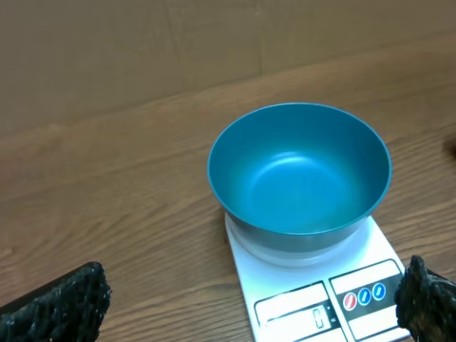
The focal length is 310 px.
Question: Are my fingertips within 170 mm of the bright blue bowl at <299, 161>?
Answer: no

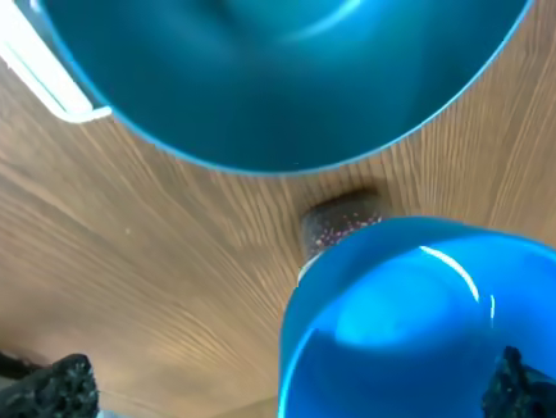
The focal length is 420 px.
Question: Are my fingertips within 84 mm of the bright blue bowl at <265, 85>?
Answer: no

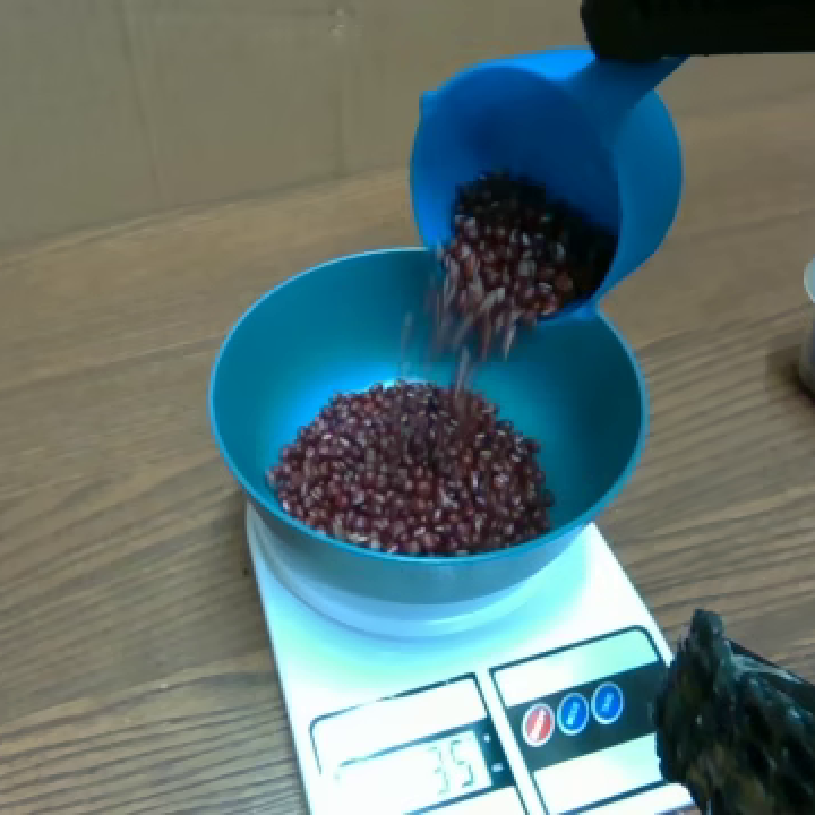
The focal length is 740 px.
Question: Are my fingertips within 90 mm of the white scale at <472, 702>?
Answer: no

